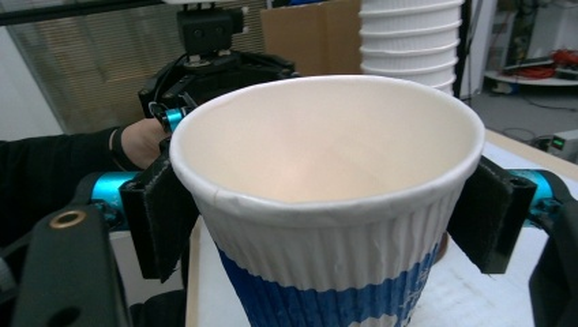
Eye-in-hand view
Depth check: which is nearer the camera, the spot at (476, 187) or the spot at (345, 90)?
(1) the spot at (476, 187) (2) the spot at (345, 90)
(1)
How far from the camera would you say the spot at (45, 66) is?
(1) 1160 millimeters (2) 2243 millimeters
(2)
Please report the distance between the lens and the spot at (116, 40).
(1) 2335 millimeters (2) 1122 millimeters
(1)
